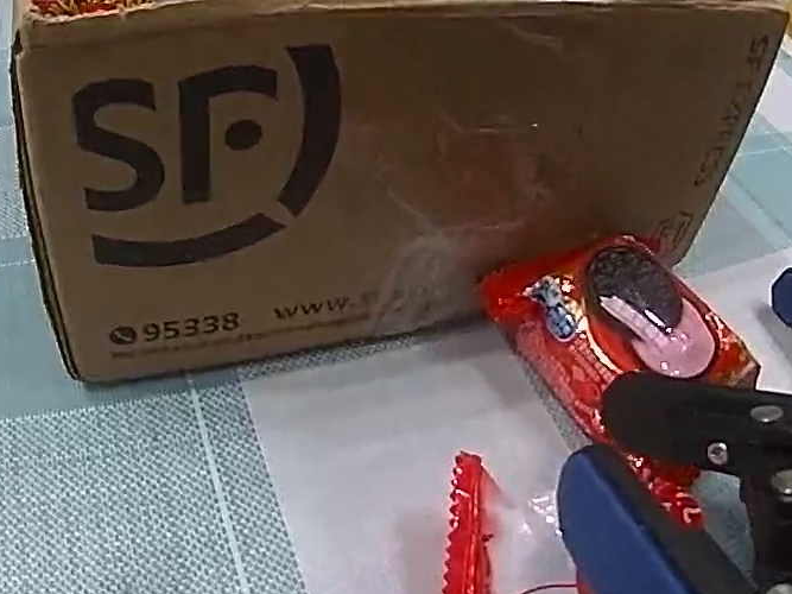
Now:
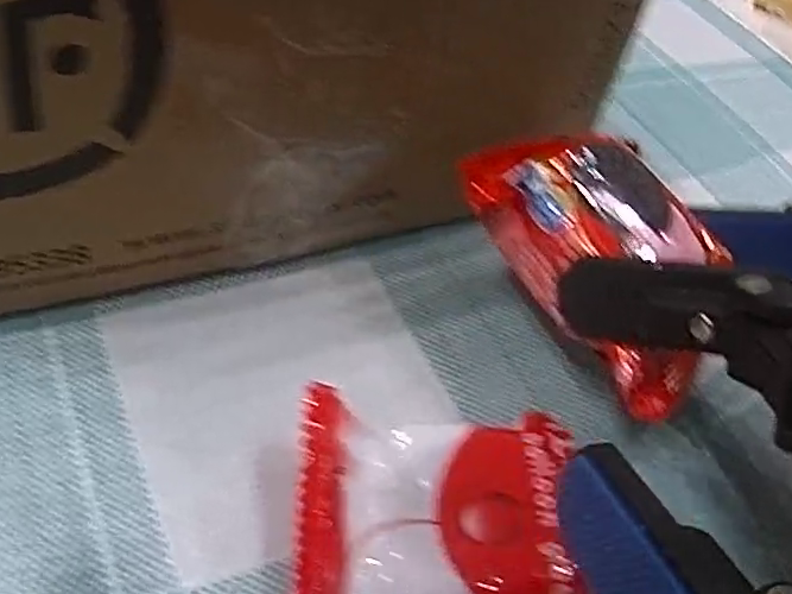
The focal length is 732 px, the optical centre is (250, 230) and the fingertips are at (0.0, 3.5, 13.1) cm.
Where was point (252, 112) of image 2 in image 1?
[409, 189]
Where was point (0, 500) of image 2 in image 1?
[145, 559]
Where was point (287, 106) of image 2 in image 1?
[442, 184]
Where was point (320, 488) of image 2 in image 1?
[464, 554]
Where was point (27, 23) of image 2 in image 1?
[208, 98]
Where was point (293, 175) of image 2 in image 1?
[442, 250]
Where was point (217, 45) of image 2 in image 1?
[383, 124]
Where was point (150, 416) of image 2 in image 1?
[295, 481]
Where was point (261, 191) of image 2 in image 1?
[410, 265]
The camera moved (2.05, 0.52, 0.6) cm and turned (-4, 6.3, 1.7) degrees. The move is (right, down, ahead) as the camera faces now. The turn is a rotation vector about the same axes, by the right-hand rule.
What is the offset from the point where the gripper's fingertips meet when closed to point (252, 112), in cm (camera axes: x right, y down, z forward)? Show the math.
In image 1: (409, 189)
Lens distortion: small
Without the rotation = (409, 189) rotated by (4, -6.3, -1.7) degrees = (325, 135)
Disparity in x = 325 - 252 = 73 px
Pixels from centre = 325 - 250 = 75 px
Depth = (focal length * move right - pixels from centre * move ahead) / disparity = (732 * 2.05 - 75 * 0.6) / 73 = (1500.6 - 45) / 73 = 1455.6 / 73 = 19.9 cm
Right of the camera = (x - centre x) * depth / focal length = (252 - 250) * 19.9 / 732 = 0.1 cm
Down from the camera = (y - centre y) * depth / focal length = (112 - 230) * 19.9 / 732 = -3.2 cm
Offset = (right, down, depth) - fingertips = (0.1, -3.2, 19.9) - (0.0, 3.5, 13.1) = (0.1, -6.7, 6.8) cm
Between the fingers? no
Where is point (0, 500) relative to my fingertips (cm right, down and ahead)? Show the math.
In image 1: (145, 559)
Lens distortion: too large to triangulate
Depth by eye: about 17.8 cm
Right of the camera: about -6.7 cm
Down from the camera: about 7.2 cm
Offset = (right, down, depth) - fingertips = (-6.7, 7.2, 17.8) - (0.0, 3.5, 13.1) = (-6.7, 3.7, 4.7) cm
Between the fingers? no
